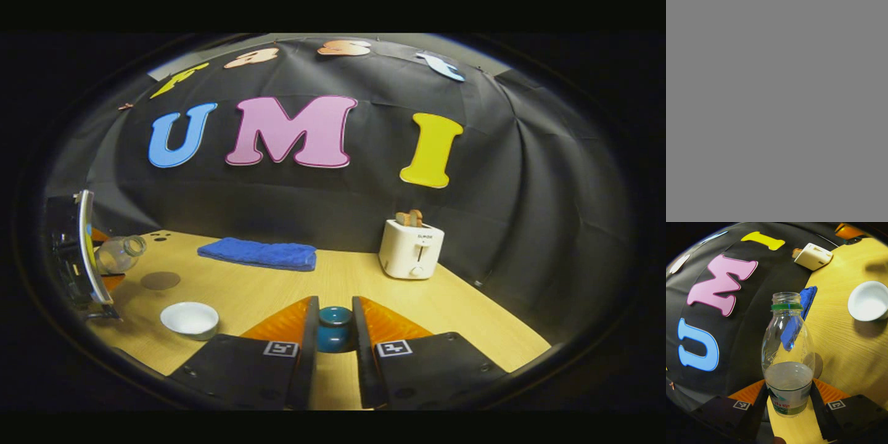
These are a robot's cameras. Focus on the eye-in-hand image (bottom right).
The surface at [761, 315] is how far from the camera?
51.6 centimetres
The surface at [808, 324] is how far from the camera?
31.3 centimetres
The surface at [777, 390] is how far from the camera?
8.8 centimetres
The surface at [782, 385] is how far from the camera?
8.7 centimetres
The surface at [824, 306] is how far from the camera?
26.8 centimetres
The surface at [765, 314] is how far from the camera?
52.1 centimetres
